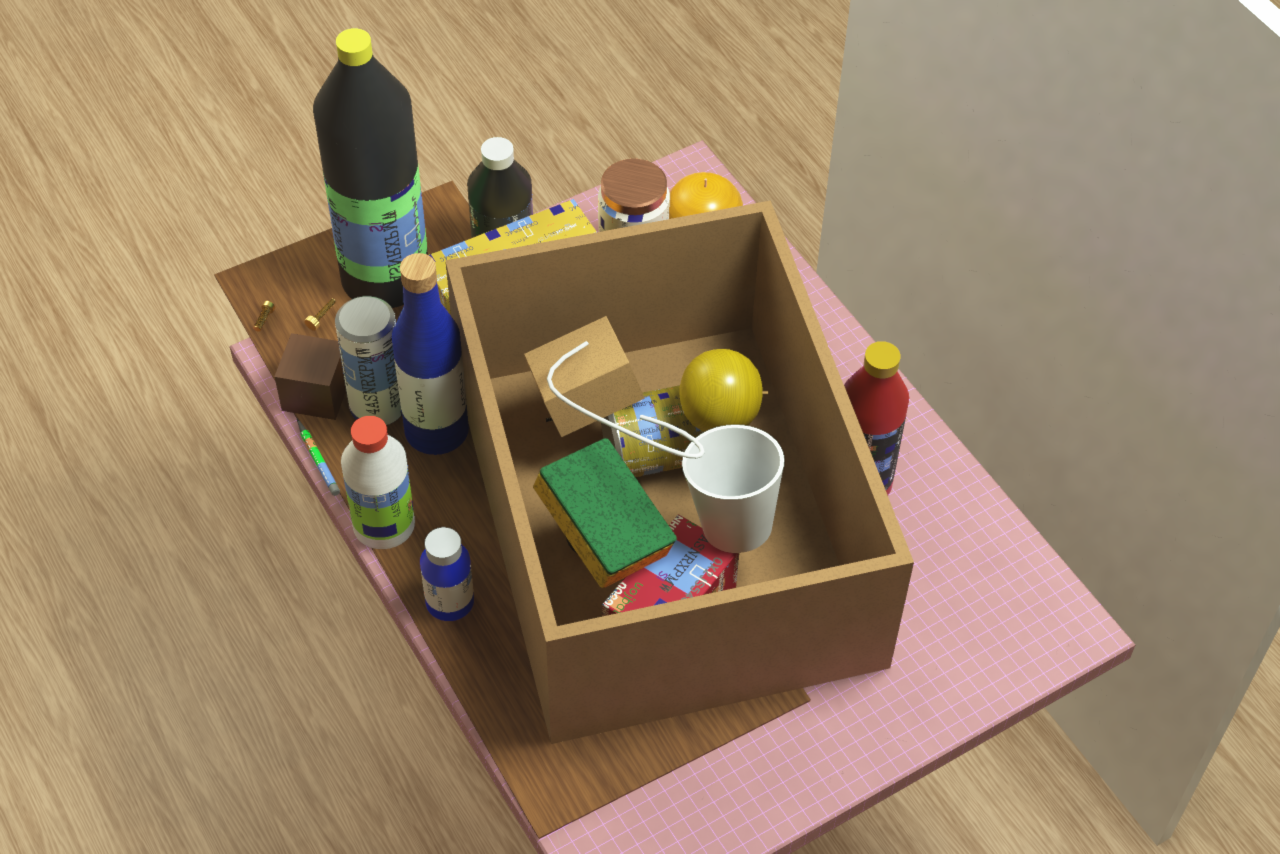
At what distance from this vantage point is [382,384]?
1.849m

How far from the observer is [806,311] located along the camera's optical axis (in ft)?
5.811

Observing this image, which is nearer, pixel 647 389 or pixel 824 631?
pixel 824 631

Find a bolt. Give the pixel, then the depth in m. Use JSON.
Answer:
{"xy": [264, 315], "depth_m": 1.968}

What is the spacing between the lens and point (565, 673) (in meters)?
1.620

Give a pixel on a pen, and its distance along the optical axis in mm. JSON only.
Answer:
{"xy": [318, 459], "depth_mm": 1870}

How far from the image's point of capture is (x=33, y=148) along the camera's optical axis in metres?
2.938

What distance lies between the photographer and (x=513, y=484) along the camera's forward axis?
5.444 feet

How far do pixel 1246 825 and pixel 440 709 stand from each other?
0.941 metres

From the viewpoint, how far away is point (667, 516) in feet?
6.048

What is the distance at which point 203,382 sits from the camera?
269.1cm

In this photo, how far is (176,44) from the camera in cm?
306.9

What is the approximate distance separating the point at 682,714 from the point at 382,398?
16.02 inches

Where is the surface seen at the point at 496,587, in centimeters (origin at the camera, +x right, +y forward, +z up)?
(-12.7, 180.0, -14.2)

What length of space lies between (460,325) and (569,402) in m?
0.130

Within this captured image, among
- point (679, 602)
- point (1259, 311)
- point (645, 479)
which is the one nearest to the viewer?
point (679, 602)

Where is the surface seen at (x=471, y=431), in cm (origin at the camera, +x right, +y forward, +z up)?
(-15.6, 189.2, -0.4)

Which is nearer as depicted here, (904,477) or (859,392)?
(859,392)

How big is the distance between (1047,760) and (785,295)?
83.3cm
